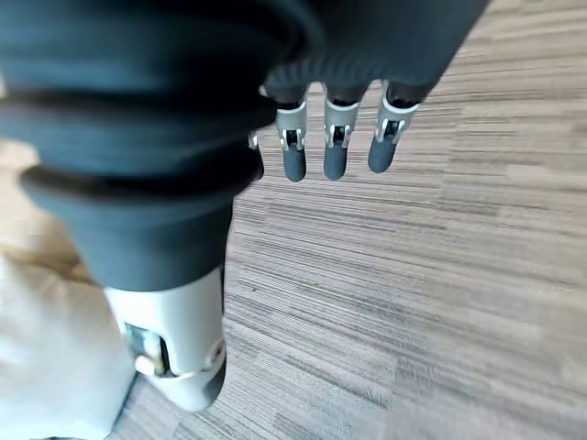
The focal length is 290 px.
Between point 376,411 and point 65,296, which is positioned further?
point 65,296

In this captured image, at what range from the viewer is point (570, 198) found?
509 mm

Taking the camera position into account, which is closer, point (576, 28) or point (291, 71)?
point (291, 71)

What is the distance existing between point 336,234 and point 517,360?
0.395m

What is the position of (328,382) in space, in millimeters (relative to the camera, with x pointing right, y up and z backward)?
(97, -298, -578)

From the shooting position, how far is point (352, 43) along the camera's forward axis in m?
0.069

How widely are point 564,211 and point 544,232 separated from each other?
51 millimetres

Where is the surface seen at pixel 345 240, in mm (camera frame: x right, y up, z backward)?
(153, -17, -680)

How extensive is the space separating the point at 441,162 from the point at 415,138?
3.61 inches

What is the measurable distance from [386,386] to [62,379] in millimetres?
692

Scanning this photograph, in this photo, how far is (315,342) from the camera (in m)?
0.620

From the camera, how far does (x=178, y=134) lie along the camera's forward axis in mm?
47

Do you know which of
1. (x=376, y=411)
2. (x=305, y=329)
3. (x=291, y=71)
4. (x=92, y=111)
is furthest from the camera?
(x=305, y=329)

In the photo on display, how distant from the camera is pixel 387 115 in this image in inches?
5.05

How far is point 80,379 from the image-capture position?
668 millimetres

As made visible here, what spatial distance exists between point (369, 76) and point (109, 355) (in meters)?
0.841

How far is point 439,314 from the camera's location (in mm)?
537

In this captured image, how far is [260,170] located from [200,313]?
0.133ft

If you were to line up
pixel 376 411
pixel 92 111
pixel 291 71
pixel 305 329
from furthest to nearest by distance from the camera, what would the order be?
1. pixel 305 329
2. pixel 376 411
3. pixel 291 71
4. pixel 92 111

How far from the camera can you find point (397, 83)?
0.314 ft

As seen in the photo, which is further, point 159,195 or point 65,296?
point 65,296

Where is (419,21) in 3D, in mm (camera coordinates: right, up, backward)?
(32, 48, -66)

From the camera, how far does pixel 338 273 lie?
65.5 cm
